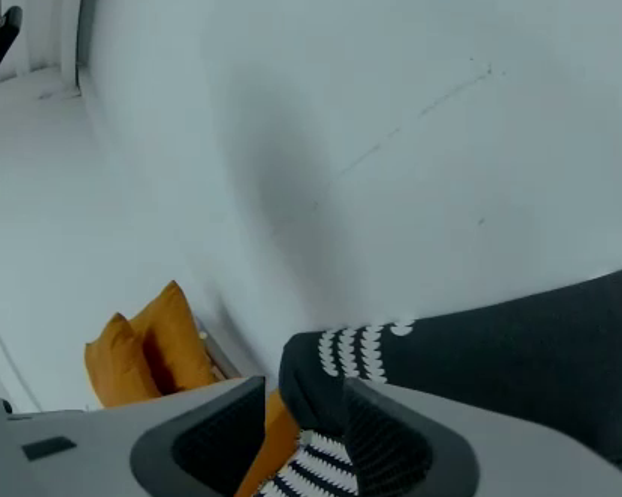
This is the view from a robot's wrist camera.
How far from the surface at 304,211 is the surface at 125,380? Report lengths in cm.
Roughly 72.4 cm
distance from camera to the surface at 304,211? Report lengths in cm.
Roughly 44.8 cm
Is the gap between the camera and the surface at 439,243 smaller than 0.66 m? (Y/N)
Y
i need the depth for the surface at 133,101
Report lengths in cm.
Roughly 73.8 cm
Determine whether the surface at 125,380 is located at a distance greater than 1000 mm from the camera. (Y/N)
N
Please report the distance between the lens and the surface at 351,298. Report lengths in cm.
Roughly 46.1 cm
